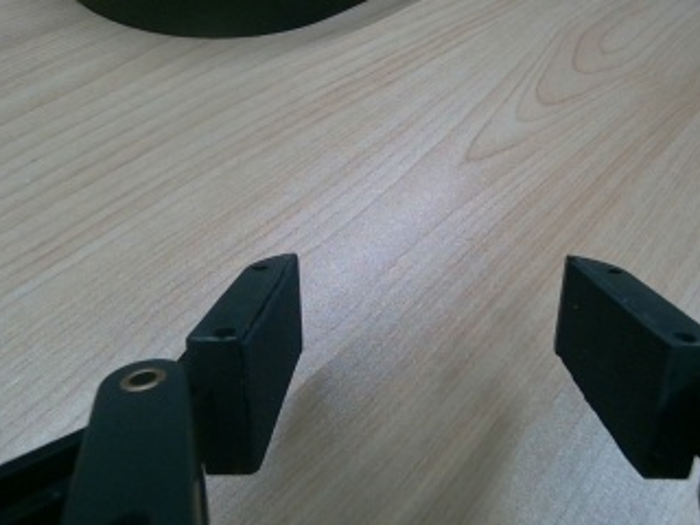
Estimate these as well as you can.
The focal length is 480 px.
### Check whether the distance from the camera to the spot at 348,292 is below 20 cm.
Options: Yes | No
Yes

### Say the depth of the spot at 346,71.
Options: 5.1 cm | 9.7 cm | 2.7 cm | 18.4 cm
18.4 cm

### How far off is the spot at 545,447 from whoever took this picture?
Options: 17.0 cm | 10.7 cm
10.7 cm

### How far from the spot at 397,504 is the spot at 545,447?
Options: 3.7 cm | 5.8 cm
3.7 cm

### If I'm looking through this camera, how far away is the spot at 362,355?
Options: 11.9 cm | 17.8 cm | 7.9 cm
11.9 cm

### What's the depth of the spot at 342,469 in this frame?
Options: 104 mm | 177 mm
104 mm

